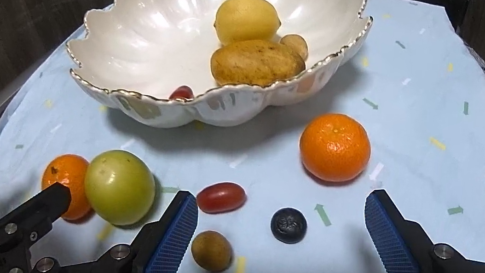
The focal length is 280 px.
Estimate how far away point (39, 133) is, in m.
0.207
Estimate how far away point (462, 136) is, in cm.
19.8
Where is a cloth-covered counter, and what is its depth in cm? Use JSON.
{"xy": [414, 86], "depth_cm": 24.3}
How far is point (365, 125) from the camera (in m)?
0.215
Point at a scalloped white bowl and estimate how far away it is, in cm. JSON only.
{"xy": [129, 40], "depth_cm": 27.3}
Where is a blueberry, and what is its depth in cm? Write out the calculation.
Position in the image: (288, 224)
Opposite edges: (281, 242), (296, 209)
Size in the image = √((296 − 281)² + (242 − 209)²) = 36 px
Actual size ≈ 2.1 cm
Depth = focal length × actual size ÷ size in the image = 280 × 2.1 ÷ 36 = 16.3 cm
